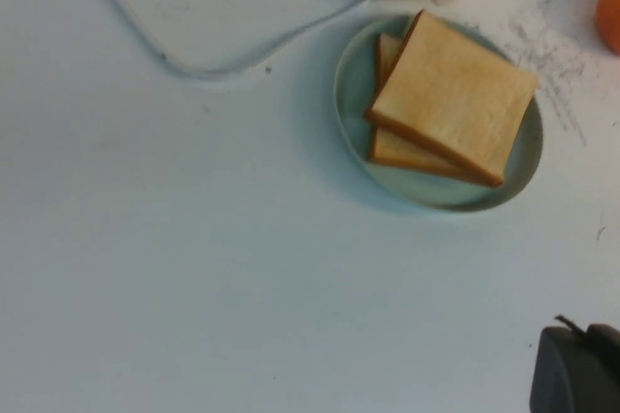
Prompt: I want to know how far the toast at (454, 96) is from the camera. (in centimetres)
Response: 44.6

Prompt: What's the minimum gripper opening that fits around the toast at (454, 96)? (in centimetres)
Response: 11.0

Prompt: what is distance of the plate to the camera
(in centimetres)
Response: 44.9

